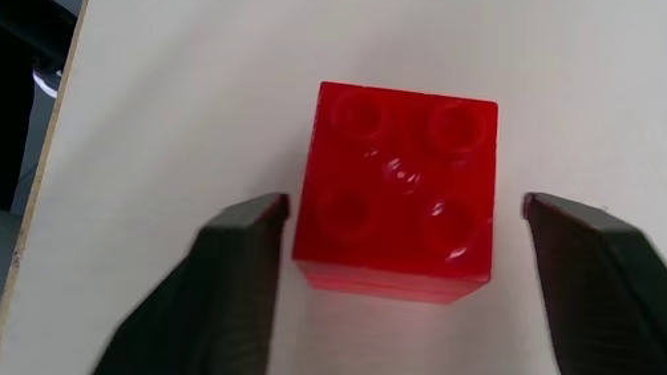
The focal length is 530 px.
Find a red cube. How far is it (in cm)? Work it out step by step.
Pixel: (400, 173)
Endpoints: (305, 182), (492, 206)
Size in the image = sqrt((492 - 305)**2 + (206 - 182)**2) = 189 px
Physical size ~ 3.2 cm
Distance = focal length * physical size / size in the image = 530 * 3.2 / 189 = 9.0 cm
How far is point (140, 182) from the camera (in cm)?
12.0
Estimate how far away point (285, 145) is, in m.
0.12
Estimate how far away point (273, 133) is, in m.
0.13
